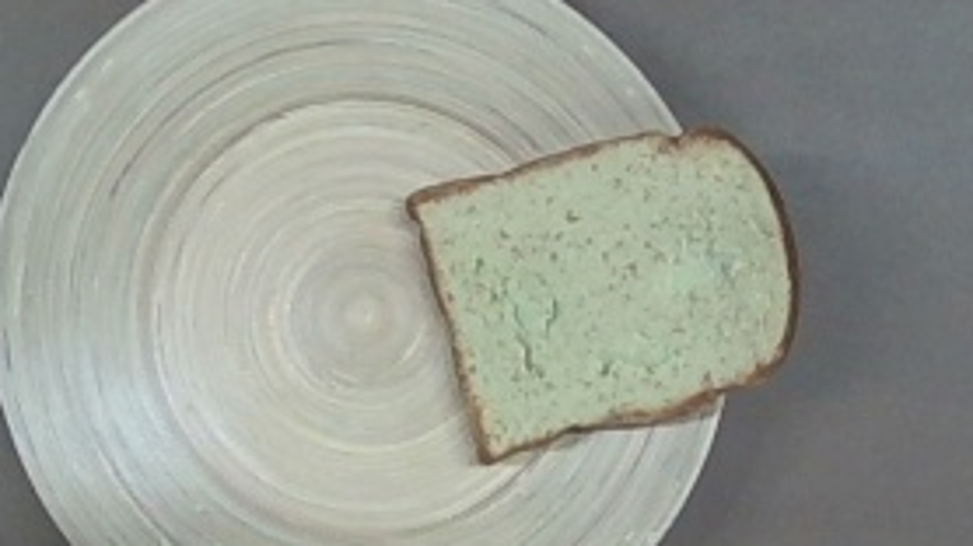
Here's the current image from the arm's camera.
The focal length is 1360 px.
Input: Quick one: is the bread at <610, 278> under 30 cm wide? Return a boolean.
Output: True
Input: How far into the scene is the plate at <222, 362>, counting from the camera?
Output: Approx. 58.2 cm
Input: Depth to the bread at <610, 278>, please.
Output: Approx. 53.3 cm
